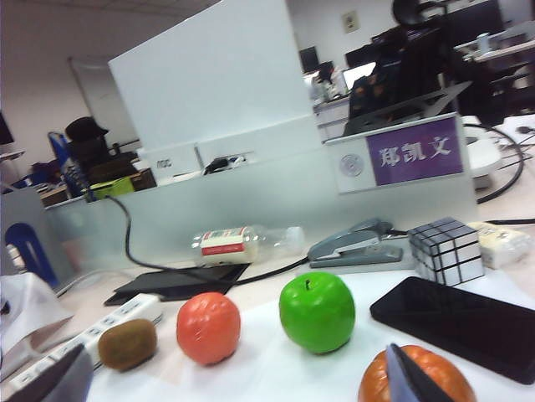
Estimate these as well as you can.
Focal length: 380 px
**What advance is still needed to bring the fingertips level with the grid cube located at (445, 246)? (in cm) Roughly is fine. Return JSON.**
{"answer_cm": 28}

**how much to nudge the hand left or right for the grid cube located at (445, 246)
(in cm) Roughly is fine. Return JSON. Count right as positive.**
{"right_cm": 20}

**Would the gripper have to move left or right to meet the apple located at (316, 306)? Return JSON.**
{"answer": "right"}

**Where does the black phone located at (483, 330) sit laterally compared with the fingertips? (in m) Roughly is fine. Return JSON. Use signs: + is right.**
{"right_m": 0.20}

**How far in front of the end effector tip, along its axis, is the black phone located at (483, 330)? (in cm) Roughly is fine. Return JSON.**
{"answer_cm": 17}

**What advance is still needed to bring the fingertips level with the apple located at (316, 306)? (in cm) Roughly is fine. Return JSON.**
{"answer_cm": 20}

